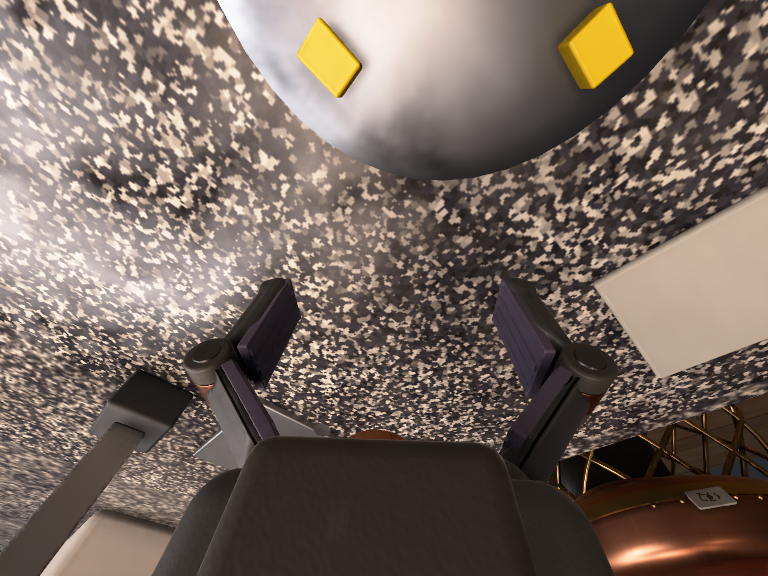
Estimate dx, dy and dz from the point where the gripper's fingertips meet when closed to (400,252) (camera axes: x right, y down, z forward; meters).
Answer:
(0.007, -0.030, 0.062)

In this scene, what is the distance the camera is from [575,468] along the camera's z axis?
2.223 feet

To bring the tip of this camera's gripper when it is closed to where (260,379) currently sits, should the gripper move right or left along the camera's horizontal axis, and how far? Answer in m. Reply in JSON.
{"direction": "left", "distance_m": 0.052}

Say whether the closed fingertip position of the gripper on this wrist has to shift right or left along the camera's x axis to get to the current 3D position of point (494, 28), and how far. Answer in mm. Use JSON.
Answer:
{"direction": "right", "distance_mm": 28}

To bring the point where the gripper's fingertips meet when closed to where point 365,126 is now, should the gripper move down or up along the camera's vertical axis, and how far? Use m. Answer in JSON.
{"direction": "up", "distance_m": 0.063}

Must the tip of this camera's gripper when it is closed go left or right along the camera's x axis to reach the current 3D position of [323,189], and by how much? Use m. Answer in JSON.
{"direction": "left", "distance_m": 0.043}

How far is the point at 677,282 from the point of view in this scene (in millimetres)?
195

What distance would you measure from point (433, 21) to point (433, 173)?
4.4cm

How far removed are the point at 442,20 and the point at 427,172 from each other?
1.73 inches

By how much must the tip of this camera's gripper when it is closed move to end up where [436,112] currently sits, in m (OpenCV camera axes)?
(0.013, -0.066, -0.039)

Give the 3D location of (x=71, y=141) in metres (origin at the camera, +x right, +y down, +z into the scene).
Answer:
(-0.186, -0.087, 0.167)

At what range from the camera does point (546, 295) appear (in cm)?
21.3

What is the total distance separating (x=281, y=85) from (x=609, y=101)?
0.113 m

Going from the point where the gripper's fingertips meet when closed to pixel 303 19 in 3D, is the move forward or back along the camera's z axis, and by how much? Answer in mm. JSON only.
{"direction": "back", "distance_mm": 51}

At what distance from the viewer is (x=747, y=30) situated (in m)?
0.127

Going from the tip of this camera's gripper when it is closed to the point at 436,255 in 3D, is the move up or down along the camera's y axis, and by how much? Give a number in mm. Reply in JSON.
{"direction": "up", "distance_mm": 28}

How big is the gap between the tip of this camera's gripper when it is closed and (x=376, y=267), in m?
0.073

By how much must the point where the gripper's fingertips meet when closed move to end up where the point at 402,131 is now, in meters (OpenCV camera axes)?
(0.002, -0.061, -0.035)

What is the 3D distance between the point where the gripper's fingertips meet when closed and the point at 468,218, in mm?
84

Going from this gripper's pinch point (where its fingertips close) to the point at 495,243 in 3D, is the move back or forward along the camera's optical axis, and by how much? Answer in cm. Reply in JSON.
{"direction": "forward", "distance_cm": 5.5}
